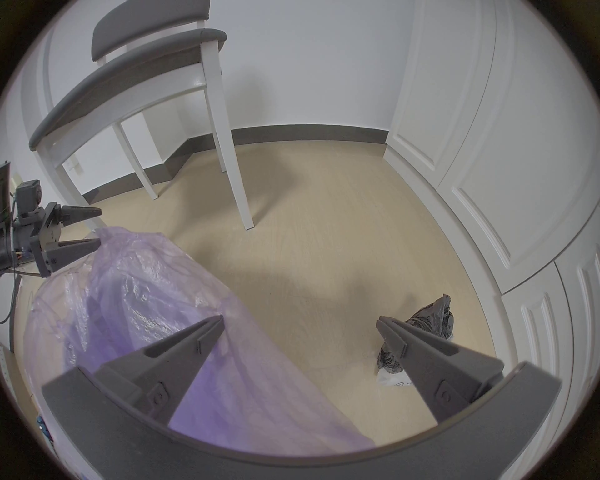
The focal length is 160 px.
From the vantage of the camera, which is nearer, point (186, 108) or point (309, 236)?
point (309, 236)

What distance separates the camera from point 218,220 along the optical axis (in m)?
0.463

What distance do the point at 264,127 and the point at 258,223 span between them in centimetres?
63.7

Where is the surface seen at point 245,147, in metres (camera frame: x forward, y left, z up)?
(0.783, 0.294, 0.507)

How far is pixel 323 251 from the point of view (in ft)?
1.338

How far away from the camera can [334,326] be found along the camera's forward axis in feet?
0.990

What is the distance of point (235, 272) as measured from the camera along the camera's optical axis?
367 millimetres

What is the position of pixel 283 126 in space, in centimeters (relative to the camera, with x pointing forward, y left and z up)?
(76.2, 9.0, 61.8)

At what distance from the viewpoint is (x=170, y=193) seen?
0.551 m

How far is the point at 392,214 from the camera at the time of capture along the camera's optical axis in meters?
0.500

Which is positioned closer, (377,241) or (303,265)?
(303,265)

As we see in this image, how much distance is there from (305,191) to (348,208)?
16.1cm

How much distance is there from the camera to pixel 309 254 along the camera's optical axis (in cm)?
40.2

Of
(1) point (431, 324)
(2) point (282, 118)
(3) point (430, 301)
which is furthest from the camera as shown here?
(2) point (282, 118)

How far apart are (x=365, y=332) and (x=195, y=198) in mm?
668

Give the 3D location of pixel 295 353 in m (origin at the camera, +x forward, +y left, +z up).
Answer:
(0.270, 0.008, -0.213)

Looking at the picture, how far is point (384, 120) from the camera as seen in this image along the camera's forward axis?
0.761 meters

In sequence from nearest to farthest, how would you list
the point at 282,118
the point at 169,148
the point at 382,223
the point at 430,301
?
the point at 430,301 → the point at 382,223 → the point at 169,148 → the point at 282,118

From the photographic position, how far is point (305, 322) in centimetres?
30.6

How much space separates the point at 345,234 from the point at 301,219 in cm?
13.4

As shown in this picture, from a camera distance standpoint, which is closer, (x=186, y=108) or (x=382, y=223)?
(x=382, y=223)

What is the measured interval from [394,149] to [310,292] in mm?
745

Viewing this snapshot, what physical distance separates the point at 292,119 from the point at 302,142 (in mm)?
140
